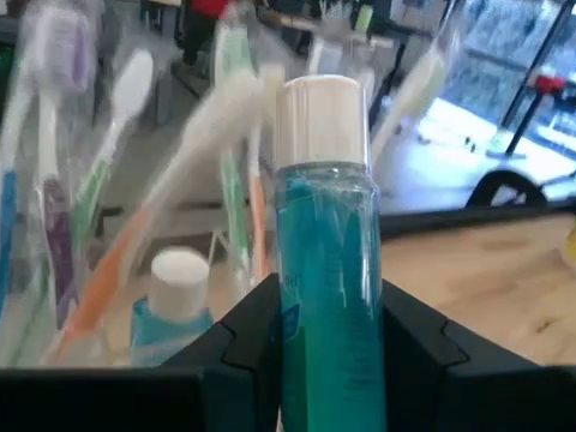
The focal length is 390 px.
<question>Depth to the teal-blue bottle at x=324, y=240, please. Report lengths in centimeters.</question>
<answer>~8.0 cm</answer>
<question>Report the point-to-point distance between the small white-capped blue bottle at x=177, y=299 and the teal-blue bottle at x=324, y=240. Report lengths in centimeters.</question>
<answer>~9.2 cm</answer>
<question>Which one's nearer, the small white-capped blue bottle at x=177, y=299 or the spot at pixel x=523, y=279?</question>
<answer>The small white-capped blue bottle at x=177, y=299</answer>
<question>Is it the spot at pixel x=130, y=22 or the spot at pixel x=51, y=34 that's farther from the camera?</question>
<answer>The spot at pixel x=130, y=22</answer>
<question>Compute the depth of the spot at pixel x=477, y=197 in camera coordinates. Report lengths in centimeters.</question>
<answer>~63.2 cm</answer>
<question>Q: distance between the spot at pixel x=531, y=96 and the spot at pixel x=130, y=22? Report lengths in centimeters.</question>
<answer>~412.4 cm</answer>
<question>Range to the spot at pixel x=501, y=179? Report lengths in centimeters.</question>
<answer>~60.5 cm</answer>
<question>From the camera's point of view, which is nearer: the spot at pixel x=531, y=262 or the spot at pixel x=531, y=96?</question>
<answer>The spot at pixel x=531, y=262</answer>
